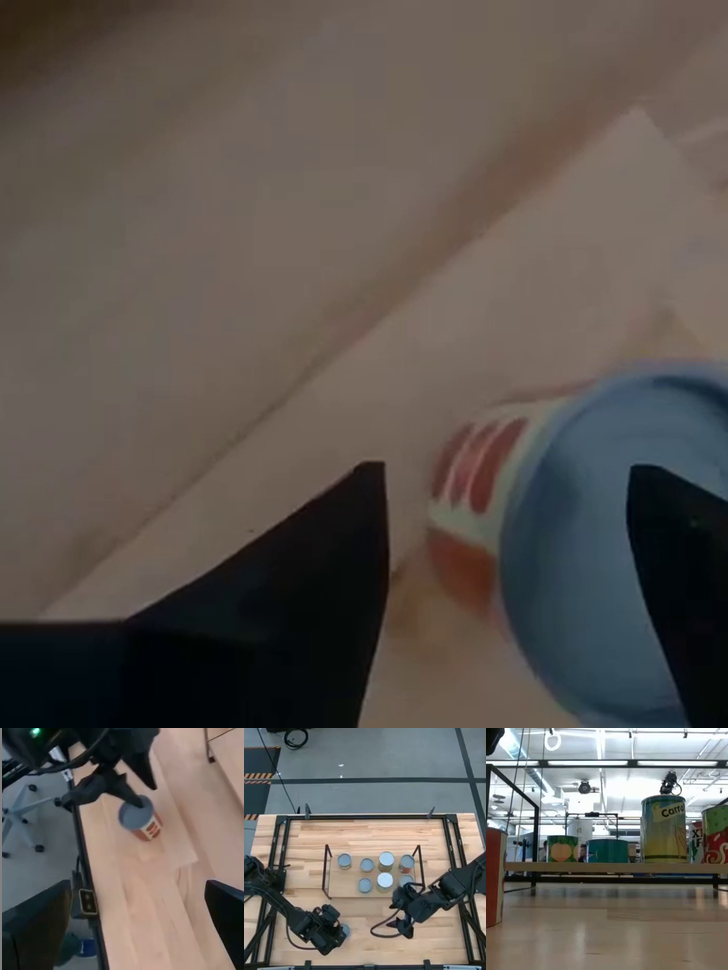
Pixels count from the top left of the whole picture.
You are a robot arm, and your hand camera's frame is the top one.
**By how much, and which way, is the can at [589, 525] off to the side of the gripper?**
right 13 mm

